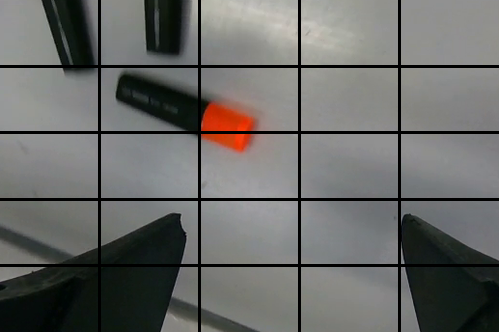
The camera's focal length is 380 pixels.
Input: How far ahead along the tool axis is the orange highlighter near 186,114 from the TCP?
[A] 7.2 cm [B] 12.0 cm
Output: B
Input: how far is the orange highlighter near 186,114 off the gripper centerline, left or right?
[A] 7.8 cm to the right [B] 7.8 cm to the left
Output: B
